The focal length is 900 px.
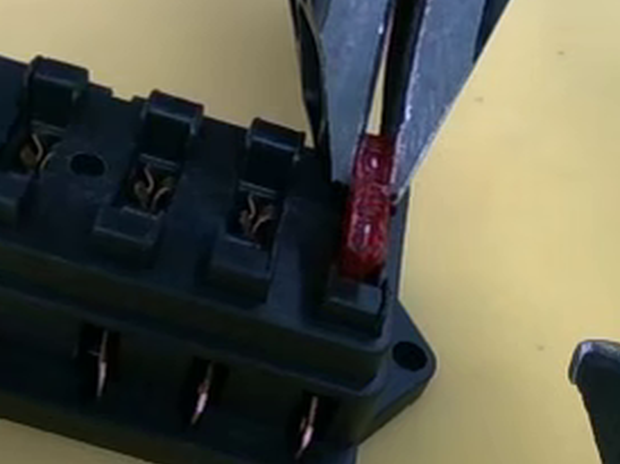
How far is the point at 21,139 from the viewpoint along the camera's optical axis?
12.8 centimetres

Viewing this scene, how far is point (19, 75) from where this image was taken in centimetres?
13.2

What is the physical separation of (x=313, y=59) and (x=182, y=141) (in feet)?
0.072

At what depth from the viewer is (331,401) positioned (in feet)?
0.396

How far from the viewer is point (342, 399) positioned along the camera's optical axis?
118 mm

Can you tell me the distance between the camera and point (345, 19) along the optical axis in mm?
124

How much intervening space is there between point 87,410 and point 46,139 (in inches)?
1.57

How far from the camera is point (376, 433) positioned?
137 mm

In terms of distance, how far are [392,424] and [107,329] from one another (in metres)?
0.048

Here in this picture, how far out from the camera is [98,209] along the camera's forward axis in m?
0.118

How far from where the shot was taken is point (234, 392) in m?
0.122

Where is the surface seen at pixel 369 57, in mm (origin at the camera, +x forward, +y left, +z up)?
(125, -7, 24)

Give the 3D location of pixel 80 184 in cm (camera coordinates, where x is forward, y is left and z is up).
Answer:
(12.1, 3.2, 0.7)

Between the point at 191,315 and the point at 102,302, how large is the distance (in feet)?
0.040

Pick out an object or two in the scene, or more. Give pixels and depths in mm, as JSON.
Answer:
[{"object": "thin red fuse", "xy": [367, 200], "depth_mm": 122}]
